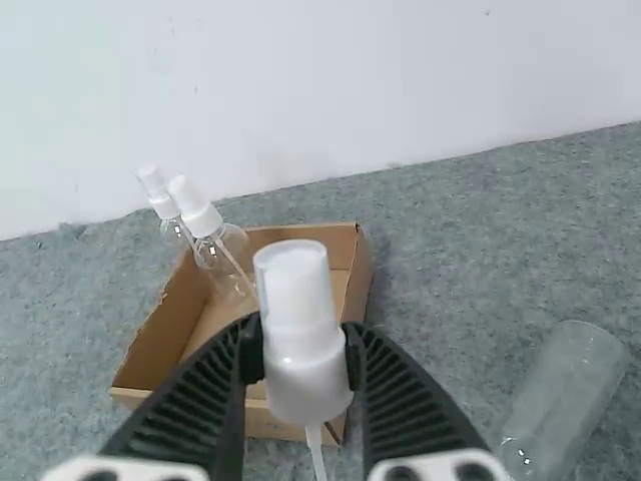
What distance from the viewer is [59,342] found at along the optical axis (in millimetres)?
547

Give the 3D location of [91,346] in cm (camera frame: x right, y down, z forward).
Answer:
(-27.4, 12.1, 52.3)

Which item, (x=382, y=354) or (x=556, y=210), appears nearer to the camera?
(x=382, y=354)

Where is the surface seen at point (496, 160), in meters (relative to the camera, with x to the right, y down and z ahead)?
(0.204, -0.098, 0.551)

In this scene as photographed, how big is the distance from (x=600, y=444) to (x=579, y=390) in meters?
0.036

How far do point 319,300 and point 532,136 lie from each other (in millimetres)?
548

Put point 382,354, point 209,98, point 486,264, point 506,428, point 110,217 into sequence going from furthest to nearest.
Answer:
1. point 110,217
2. point 209,98
3. point 486,264
4. point 506,428
5. point 382,354

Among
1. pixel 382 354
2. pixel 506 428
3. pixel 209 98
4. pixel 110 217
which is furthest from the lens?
pixel 110 217

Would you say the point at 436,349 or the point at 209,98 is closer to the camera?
the point at 436,349

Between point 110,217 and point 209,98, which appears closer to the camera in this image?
point 209,98

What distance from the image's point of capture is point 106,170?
2.143 feet

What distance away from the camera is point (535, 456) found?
0.933ft

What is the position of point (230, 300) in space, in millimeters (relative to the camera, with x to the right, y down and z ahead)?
(-99, 59, 455)

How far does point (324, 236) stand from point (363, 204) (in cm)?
12.7

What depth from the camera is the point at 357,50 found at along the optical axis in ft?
1.675

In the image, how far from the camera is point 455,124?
573 mm

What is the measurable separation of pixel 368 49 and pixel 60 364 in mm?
499

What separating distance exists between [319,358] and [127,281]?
0.546 m

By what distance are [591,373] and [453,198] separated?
0.821 feet

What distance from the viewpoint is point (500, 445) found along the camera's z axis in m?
0.301

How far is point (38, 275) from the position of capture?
0.665m

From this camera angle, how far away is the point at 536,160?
0.528 m

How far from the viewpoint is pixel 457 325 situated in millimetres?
394
